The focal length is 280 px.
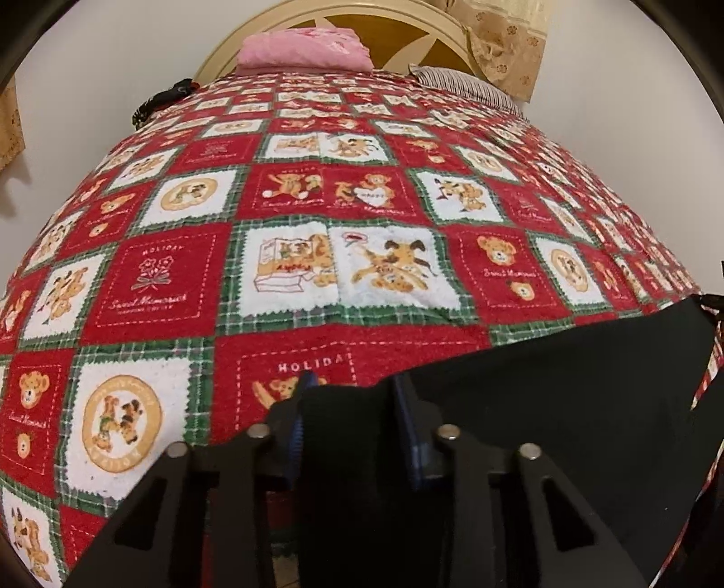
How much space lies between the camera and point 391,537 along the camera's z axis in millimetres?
77

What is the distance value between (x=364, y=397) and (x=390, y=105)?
0.615 metres

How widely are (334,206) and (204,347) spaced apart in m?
0.138

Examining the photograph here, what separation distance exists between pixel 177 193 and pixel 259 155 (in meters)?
0.096

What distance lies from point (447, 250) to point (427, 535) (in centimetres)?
17.1

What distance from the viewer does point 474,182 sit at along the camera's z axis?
25.6cm

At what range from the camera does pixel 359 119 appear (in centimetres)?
35.5

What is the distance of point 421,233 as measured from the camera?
0.193 meters

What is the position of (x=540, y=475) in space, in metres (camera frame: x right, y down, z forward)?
(0.049, 0.044, 0.051)

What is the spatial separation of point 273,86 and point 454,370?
2.624 ft

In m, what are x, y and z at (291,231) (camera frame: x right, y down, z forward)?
(-0.042, -0.052, 0.177)

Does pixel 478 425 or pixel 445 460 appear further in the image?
pixel 478 425

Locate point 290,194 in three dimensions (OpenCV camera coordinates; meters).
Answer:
(-0.050, -0.092, 0.204)

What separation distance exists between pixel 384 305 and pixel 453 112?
68.7cm

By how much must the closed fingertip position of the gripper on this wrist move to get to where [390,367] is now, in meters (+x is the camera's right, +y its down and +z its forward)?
(0.018, -0.007, -0.001)

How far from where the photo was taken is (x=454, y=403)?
10.9cm

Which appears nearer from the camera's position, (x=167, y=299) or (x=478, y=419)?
(x=478, y=419)

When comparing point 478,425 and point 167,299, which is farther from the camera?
point 167,299

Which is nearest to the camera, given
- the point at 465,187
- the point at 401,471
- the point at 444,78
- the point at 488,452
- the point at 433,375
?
the point at 488,452

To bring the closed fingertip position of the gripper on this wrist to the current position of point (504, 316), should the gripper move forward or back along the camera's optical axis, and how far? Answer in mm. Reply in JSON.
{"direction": "forward", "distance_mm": 27}

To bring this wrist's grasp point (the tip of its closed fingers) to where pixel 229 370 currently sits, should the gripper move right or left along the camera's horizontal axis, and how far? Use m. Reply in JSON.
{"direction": "left", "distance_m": 0.057}

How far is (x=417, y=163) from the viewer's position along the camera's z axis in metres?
0.265

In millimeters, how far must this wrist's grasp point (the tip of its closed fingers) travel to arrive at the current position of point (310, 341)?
28

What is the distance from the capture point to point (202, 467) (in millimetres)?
60

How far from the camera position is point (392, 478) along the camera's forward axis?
0.092 m

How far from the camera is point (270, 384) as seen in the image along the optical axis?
117 mm

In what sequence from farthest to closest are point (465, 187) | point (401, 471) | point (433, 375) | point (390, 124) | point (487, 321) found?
1. point (390, 124)
2. point (465, 187)
3. point (487, 321)
4. point (433, 375)
5. point (401, 471)
